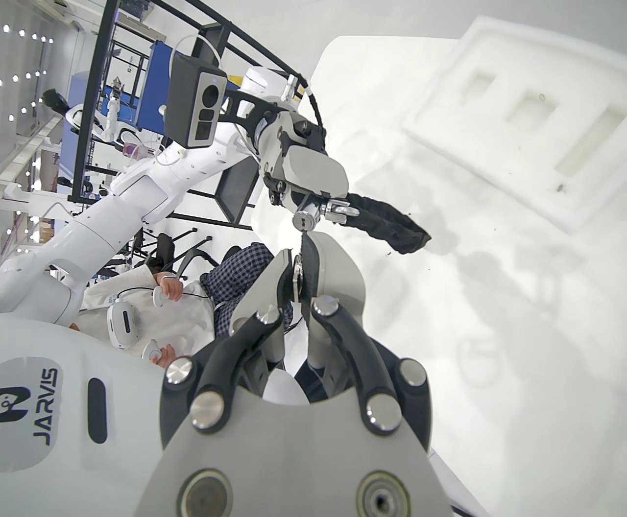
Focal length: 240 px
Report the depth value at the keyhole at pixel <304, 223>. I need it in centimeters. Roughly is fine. 18cm.
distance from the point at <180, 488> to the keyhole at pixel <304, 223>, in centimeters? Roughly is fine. 15cm.
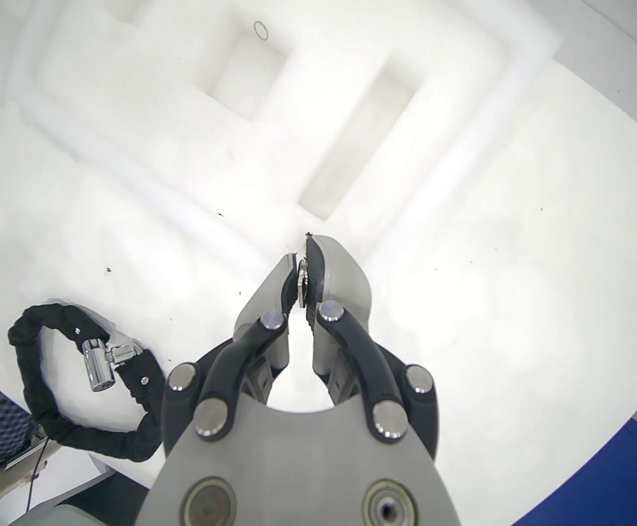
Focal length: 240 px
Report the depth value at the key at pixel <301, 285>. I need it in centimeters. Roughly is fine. 11cm.
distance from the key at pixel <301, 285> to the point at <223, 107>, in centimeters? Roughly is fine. 13cm.
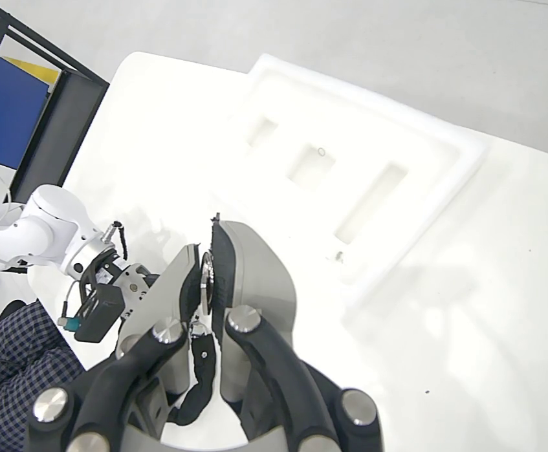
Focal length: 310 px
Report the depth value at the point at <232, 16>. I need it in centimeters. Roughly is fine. 136cm.
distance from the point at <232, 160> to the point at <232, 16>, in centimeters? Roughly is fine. 124cm.
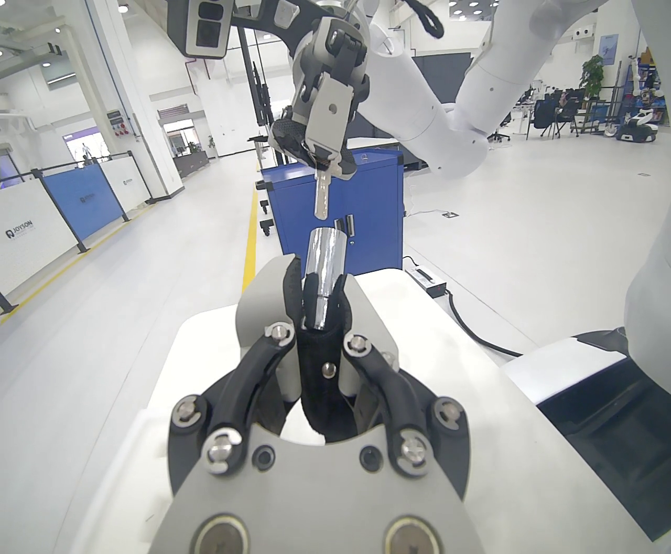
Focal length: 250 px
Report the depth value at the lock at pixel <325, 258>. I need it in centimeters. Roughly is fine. 12cm.
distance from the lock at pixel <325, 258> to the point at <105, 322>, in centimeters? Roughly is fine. 241cm.
